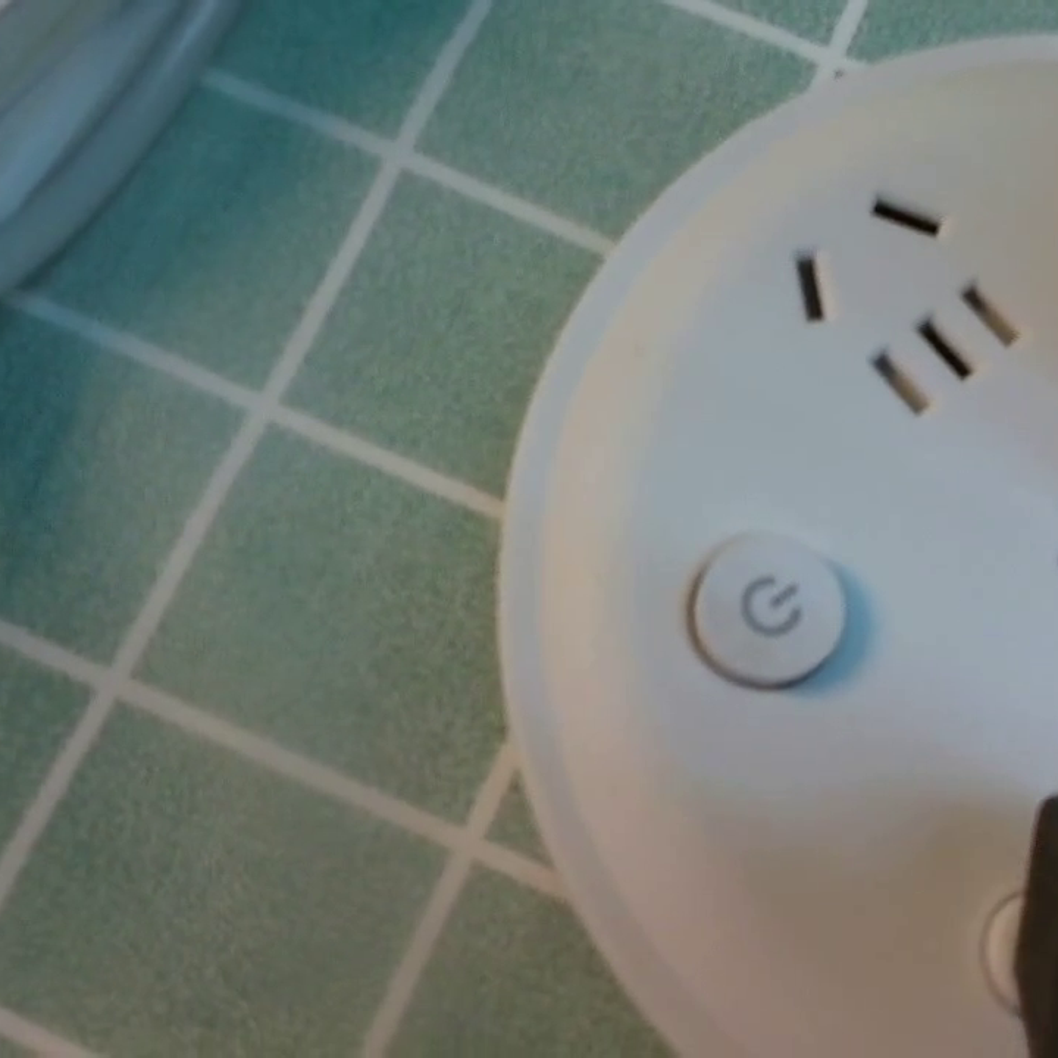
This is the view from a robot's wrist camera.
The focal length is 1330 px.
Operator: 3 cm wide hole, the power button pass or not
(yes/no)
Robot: yes
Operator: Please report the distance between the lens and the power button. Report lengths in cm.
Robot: 13.0 cm
